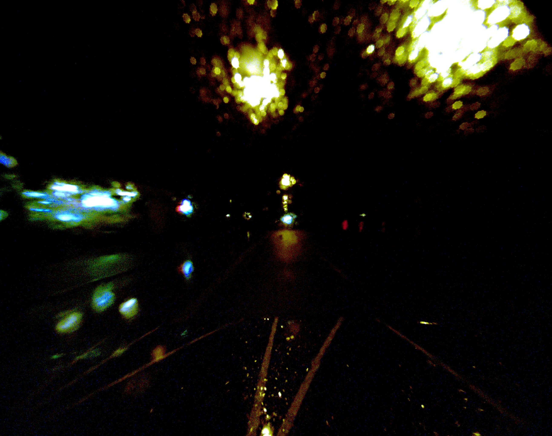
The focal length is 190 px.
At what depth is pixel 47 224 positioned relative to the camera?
9.79 m

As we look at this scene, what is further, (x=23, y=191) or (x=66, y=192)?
(x=66, y=192)

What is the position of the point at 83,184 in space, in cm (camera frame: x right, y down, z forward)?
(-837, -156, 839)

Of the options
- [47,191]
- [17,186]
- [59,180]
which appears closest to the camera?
[17,186]

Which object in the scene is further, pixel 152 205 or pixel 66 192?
pixel 152 205

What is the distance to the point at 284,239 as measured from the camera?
1362 centimetres

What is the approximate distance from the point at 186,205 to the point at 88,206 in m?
7.73

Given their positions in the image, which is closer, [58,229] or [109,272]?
[109,272]

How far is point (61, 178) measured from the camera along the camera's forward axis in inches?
322

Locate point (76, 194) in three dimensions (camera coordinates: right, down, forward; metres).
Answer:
(-10.33, -1.34, 9.99)

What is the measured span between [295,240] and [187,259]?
6.54m

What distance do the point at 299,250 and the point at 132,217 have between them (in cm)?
1078

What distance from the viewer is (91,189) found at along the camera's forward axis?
8.77 meters

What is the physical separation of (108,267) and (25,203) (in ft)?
10.5

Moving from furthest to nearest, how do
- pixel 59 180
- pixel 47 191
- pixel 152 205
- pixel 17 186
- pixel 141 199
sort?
1. pixel 152 205
2. pixel 141 199
3. pixel 47 191
4. pixel 59 180
5. pixel 17 186

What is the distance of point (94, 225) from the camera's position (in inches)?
401

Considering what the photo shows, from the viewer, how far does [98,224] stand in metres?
10.2

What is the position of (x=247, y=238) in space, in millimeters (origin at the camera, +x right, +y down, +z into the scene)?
(-2592, 1578, 16818)

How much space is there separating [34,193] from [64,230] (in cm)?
395

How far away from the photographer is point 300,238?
13747 millimetres

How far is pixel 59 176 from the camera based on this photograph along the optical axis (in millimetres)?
8170

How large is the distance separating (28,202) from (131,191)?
3661mm

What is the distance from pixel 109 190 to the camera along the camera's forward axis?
29.7 feet
